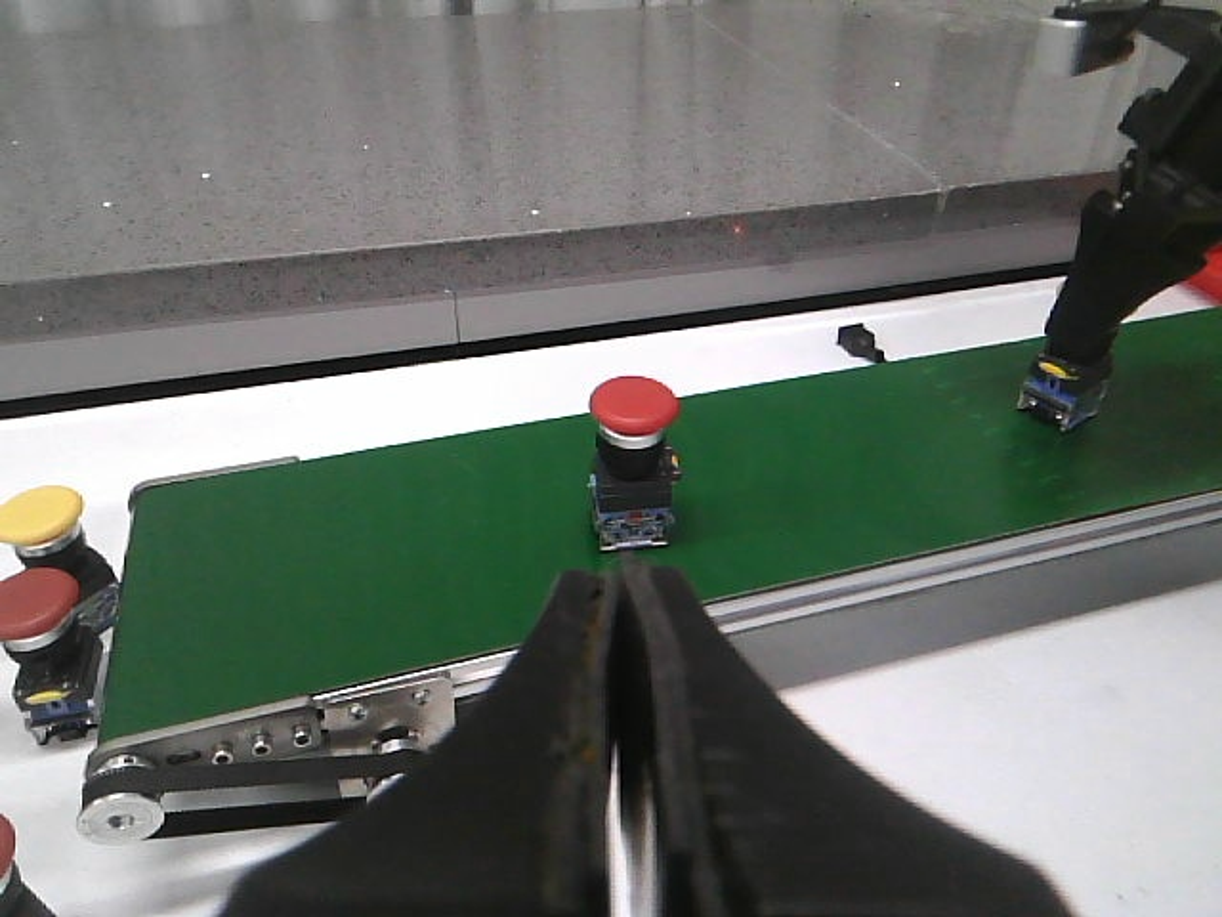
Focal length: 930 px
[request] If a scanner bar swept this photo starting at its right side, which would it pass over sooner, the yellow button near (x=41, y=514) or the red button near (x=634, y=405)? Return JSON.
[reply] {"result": "the red button"}
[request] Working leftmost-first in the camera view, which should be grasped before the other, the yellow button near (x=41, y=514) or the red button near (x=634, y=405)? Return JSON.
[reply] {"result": "the yellow button"}
